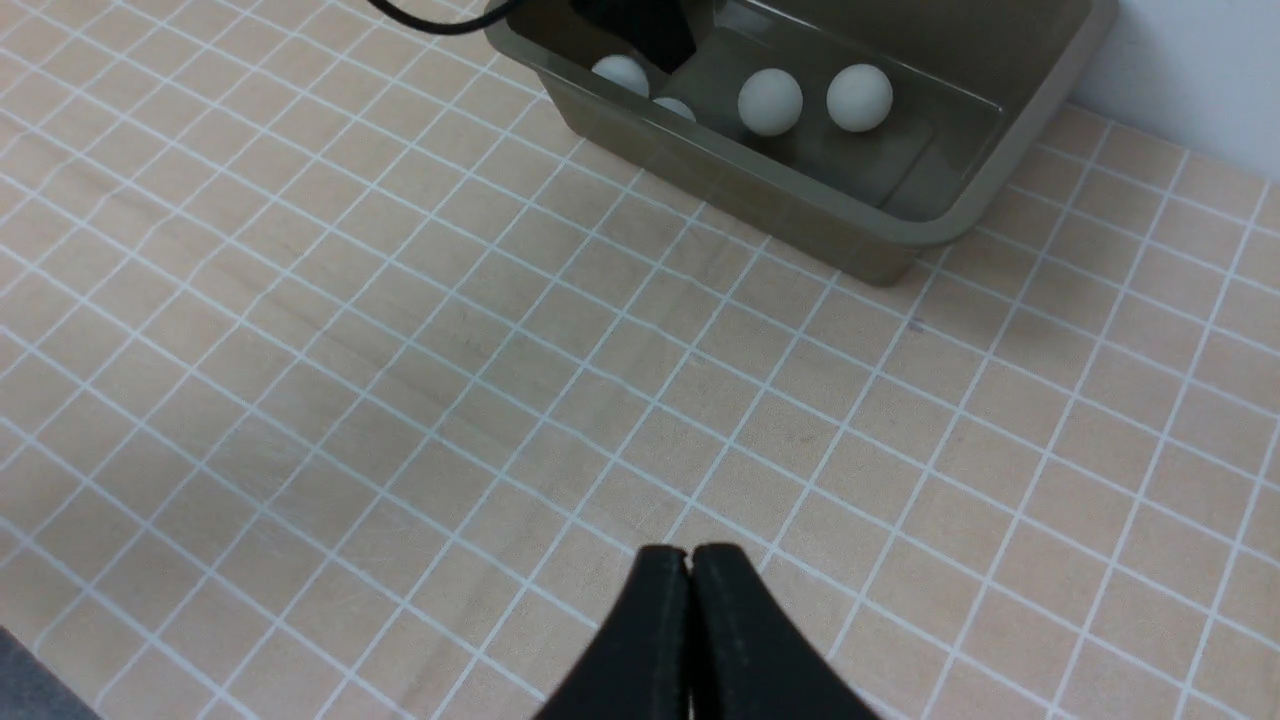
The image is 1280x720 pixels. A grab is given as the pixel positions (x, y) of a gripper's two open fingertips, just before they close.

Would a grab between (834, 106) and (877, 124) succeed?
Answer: No

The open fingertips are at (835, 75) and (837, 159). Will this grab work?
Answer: Yes

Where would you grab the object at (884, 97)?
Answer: [[820, 101], [892, 129]]

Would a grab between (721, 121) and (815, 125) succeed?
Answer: Yes

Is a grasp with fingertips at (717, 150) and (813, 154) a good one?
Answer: No

